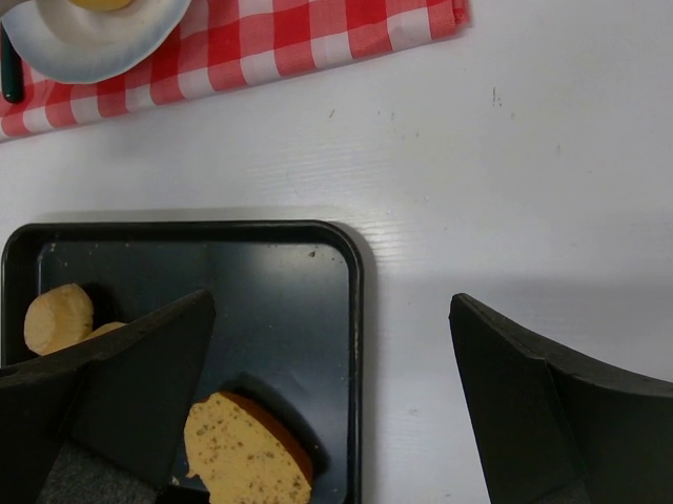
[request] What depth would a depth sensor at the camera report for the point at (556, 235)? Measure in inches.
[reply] approximately 10.6 in
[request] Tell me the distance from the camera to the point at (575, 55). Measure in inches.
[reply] approximately 10.4 in
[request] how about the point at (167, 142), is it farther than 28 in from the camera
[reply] no
